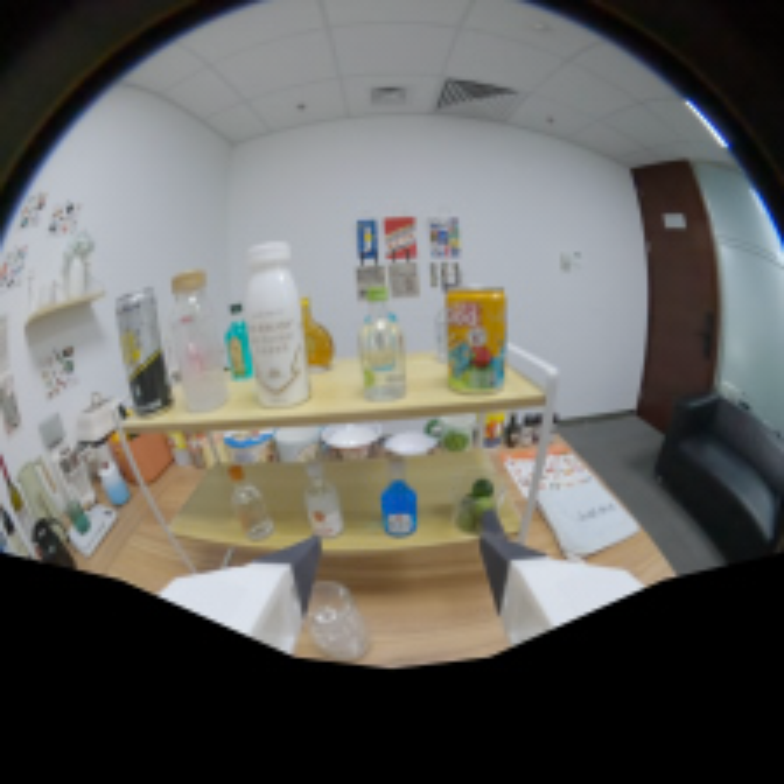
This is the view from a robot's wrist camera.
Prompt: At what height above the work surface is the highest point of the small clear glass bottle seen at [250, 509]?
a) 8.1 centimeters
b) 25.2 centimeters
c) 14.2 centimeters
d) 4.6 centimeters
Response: b

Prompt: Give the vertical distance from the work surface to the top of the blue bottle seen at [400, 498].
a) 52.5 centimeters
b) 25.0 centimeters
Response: b

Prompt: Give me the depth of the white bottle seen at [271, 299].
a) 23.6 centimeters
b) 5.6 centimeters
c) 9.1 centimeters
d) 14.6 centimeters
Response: a

